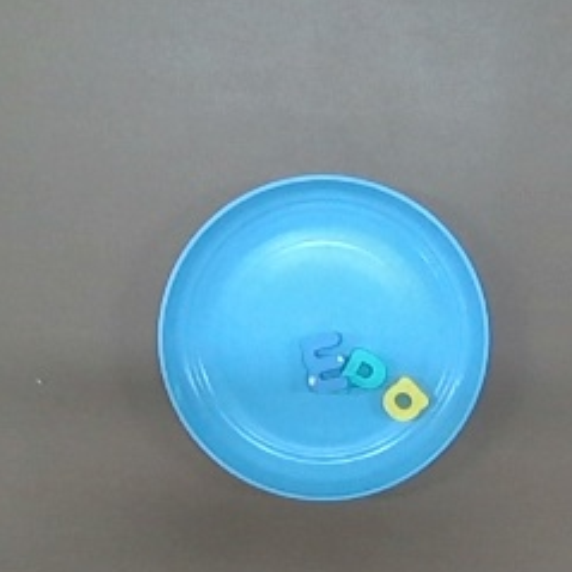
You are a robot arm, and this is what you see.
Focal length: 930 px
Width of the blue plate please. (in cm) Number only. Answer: 19.6
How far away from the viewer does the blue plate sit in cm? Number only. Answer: 56.2
